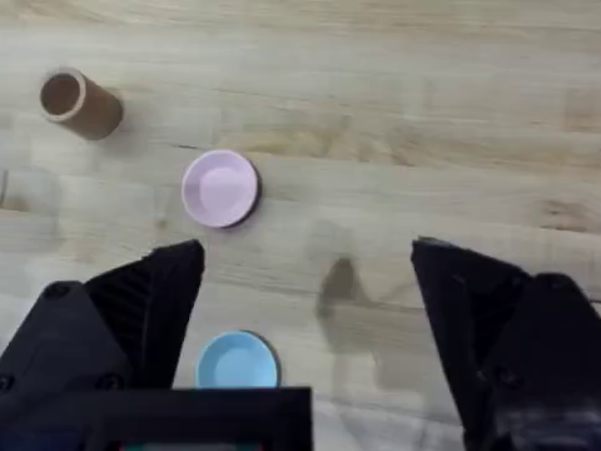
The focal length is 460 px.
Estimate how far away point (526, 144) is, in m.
0.423
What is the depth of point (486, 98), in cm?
43.5
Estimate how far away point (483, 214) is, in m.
0.420
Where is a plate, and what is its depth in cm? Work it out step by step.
Position in the image: (220, 188)
Edge pixels: (220, 150), (220, 228)
Span in the image = 228 - 150 = 78 px
Real span: about 7.9 cm
Distance = focal length * real span / span in the image = 460 * 7.9 / 78 = 46.6 cm
